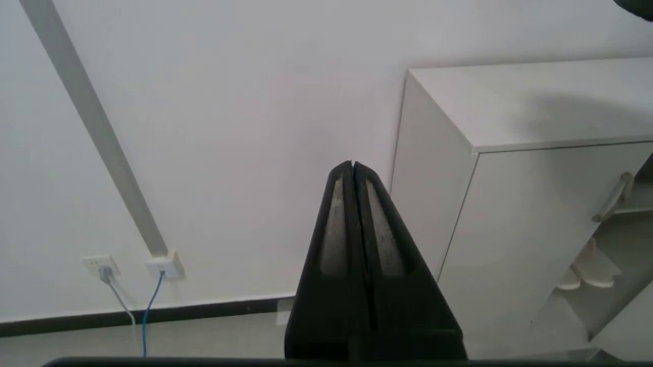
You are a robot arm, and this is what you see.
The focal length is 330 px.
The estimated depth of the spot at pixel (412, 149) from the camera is 57.8 centimetres.
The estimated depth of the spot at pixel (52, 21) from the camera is 47.9 centimetres.
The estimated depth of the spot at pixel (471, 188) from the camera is 39.9 centimetres.
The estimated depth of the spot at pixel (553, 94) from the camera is 47.0 centimetres.
